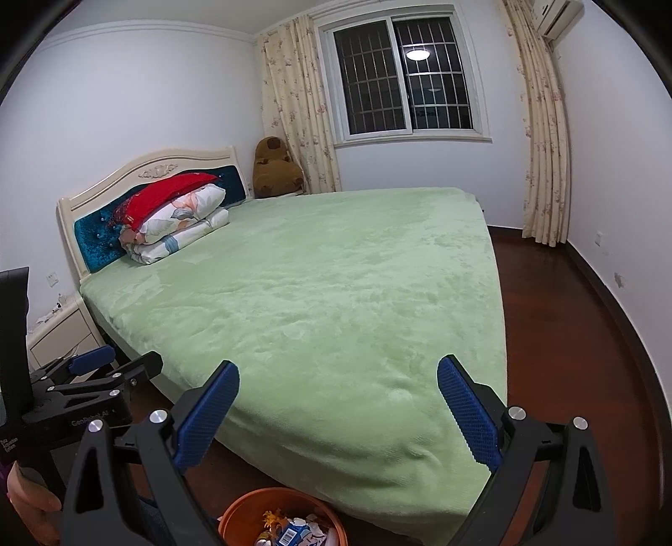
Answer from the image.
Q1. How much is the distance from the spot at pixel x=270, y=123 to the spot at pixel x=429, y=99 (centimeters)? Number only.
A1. 173.0

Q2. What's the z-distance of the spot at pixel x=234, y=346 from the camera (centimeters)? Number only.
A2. 39.6

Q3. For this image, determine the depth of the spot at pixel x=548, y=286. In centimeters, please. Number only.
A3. 126.2

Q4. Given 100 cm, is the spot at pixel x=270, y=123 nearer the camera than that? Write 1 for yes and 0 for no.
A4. 0

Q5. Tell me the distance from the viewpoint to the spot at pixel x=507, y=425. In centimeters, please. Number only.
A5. 6.3

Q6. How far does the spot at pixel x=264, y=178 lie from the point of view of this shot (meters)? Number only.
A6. 2.347

